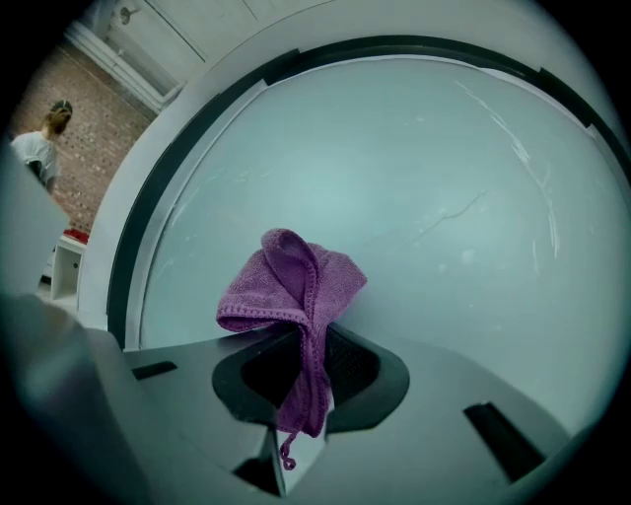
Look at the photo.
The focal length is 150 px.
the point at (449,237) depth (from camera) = 4.0 inches
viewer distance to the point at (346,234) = 5.3 inches
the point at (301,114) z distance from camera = 9.6 inches
